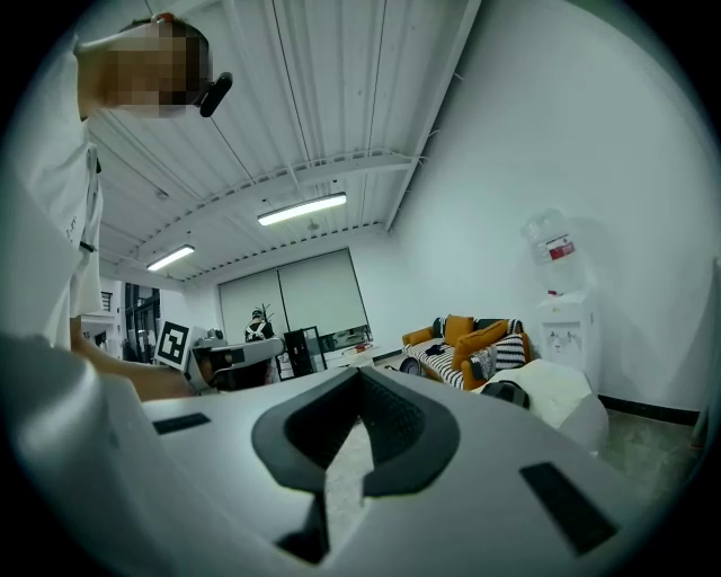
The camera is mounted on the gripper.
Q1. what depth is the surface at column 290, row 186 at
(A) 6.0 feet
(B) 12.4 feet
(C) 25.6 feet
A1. (A) 6.0 feet

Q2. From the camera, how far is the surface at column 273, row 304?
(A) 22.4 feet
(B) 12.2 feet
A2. (B) 12.2 feet

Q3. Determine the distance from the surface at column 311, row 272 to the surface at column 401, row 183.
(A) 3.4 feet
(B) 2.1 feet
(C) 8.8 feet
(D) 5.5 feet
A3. (C) 8.8 feet

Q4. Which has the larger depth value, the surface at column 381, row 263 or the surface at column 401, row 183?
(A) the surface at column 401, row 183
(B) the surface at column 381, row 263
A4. (B) the surface at column 381, row 263

